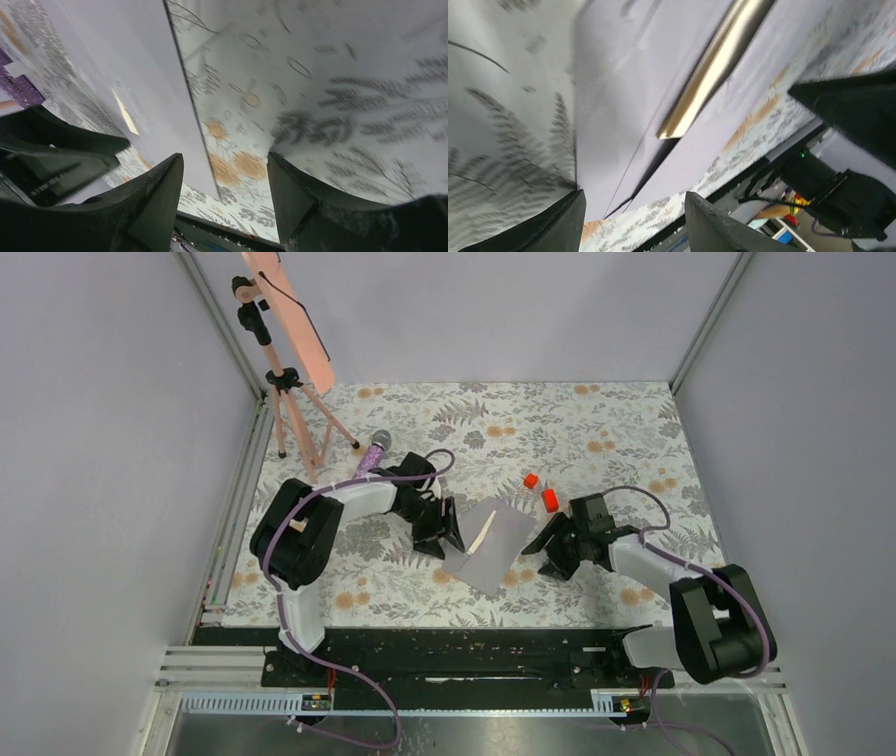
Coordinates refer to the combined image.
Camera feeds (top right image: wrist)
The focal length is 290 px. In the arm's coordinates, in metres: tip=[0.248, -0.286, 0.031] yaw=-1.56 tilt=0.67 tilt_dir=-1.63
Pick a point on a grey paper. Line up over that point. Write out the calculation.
Grey paper: at (633, 97)
Where the gripper would land: (610, 173)
Offset right in the image ≈ 0.014 m
Offset up in the image ≈ 0.046 m
Image right, in the arm's axes = (cos(yaw), sin(yaw)) = (cos(-1.56), sin(-1.56)) = (0.011, -1.000)
Image up, in the arm's axes = (-sin(yaw), cos(yaw)) = (1.000, 0.011)
Move = offset right × image right + offset up × image up = 0.014 × (0.011, -1.000) + 0.046 × (1.000, 0.011) = (0.046, -0.013) m
Target = tip + move = (0.248, -0.286) + (0.046, -0.013) = (0.294, -0.299) m
Length of the move = √(0.046² + (-0.013)²) = 0.048 m
Lined up before moving (within 0.02 m)? 0.048 ≥ 0.02, so no
